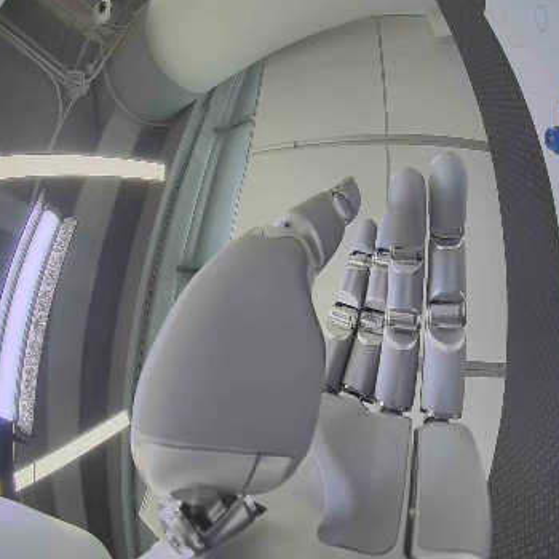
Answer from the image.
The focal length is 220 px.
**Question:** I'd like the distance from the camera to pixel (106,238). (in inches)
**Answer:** 60.3 inches.

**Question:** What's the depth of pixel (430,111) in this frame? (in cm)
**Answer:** 82.9 centimetres.

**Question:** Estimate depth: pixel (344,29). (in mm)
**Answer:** 1116 millimetres.

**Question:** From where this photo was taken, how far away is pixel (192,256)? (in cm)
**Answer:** 176.0 centimetres.

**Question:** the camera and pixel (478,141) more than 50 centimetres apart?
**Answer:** Yes.

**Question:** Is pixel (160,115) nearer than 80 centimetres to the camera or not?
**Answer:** No.

